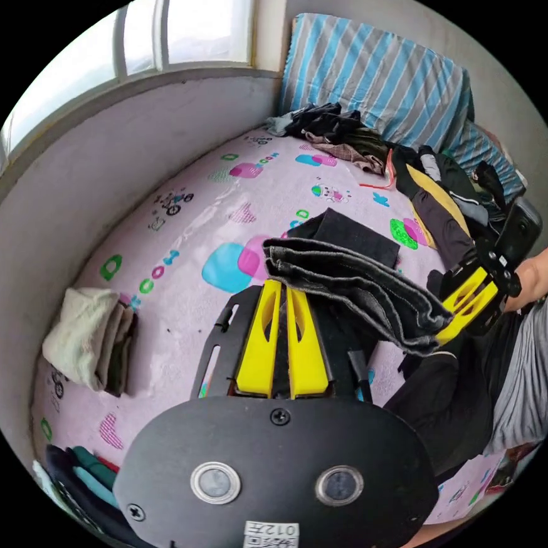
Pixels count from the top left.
d_depth(point x=414, y=231, point x=367, y=248) (cm): 8.5
direct distance point x=252, y=340–point x=367, y=248 (cm): 48.9
range point x=283, y=146 to point x=310, y=172 (cm): 32.0
